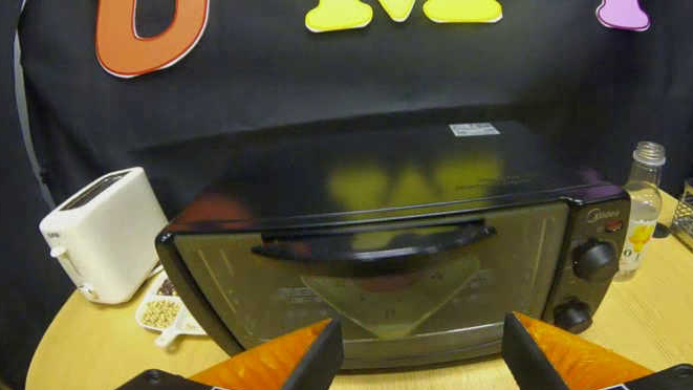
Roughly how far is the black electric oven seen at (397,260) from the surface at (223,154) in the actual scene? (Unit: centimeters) roughly 48.4 cm
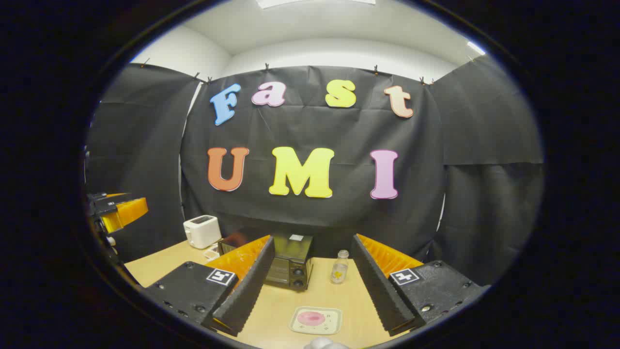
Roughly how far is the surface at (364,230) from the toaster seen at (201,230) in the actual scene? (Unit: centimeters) roughly 87.6 cm
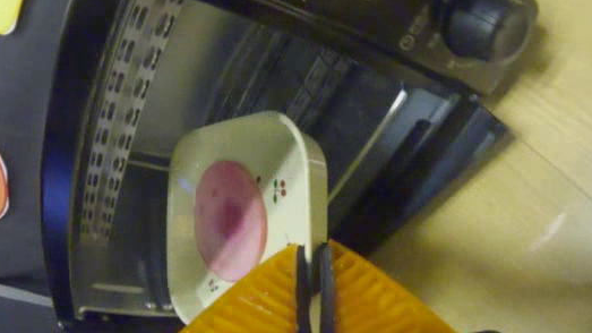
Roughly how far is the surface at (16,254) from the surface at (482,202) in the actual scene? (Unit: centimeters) roughly 92.9 cm
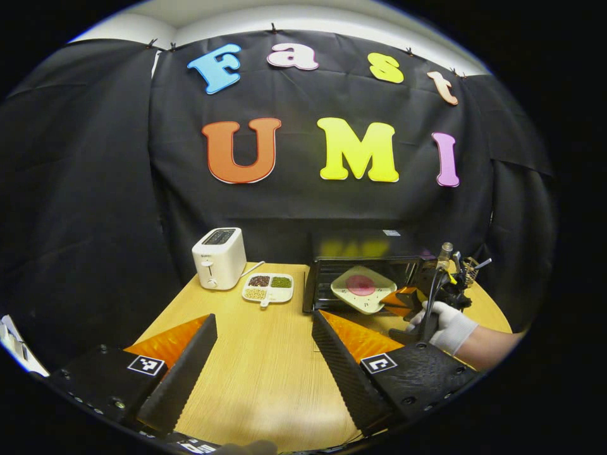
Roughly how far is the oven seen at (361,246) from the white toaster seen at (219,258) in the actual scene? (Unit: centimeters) roughly 38.9 cm
